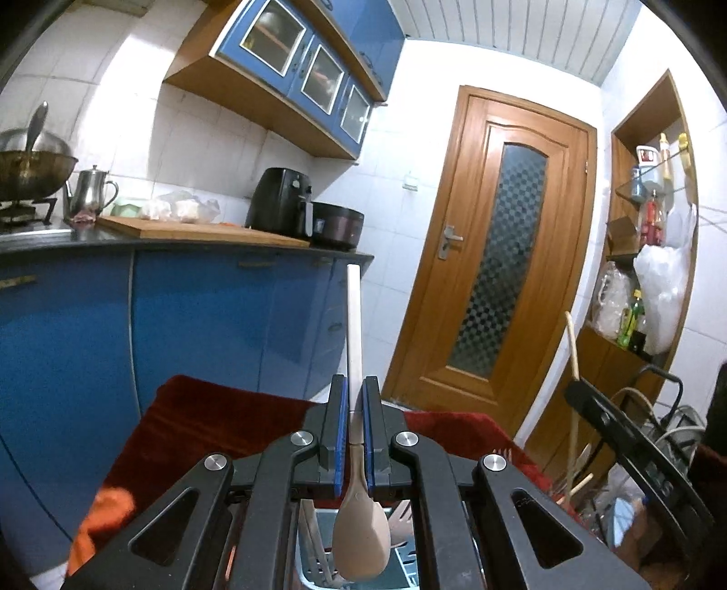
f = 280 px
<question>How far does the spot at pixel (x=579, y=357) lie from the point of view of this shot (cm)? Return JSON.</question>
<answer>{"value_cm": 98.1}</answer>
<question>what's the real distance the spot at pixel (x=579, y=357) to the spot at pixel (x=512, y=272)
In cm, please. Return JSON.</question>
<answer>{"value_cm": 54.9}</answer>
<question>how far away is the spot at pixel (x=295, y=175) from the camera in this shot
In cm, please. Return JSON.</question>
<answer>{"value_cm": 101.8}</answer>
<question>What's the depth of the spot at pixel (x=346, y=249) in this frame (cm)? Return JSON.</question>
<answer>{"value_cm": 140.2}</answer>
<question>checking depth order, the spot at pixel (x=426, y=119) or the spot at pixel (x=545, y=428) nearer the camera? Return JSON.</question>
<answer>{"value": "spot at pixel (x=545, y=428)"}</answer>
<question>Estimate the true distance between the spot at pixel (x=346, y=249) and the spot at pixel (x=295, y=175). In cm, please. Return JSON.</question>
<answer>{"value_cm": 48.8}</answer>
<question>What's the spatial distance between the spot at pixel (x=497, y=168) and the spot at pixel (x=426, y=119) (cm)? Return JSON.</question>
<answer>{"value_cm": 48.1}</answer>
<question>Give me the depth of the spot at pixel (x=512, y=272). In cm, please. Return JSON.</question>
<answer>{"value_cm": 126.8}</answer>
